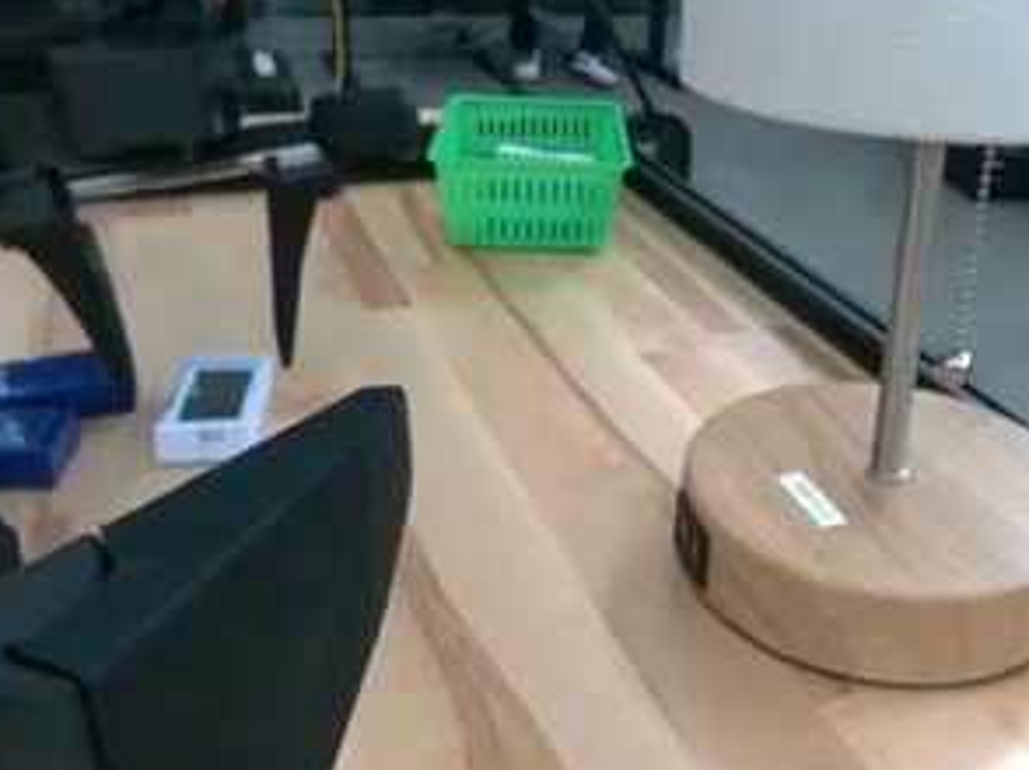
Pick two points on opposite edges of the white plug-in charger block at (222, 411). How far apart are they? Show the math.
Real size ~ 3.7 cm
Edge pixels: (166, 411), (264, 411)
Size in pixels = 264 - 166 = 98 px
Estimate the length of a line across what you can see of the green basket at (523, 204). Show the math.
Real size ~ 10.1 cm
Edge pixels: (438, 170), (620, 177)
Size in pixels = sqrt((620 - 438)**2 + (177 - 170)**2) = 182 px
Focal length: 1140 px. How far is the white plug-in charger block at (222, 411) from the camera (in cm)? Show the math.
Distance from the camera = focal length * real size / size in pixels = 1140 * 3.7 / 98 = 43.0 cm
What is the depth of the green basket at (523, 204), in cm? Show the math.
Distance from the camera = focal length * real size / size in pixels = 1140 * 10.1 / 182 = 63.3 cm
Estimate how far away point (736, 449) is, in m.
0.40
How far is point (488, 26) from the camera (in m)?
4.92
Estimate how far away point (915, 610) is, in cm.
33.2
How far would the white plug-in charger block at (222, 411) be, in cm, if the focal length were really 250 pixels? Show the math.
Distance from the camera = focal length * real size / size in pixels = 250 * 3.7 / 98 = 9.4 cm
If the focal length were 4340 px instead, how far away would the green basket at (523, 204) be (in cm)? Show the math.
Distance from the camera = focal length * real size / size in pixels = 4340 * 10.1 / 182 = 240.8 cm
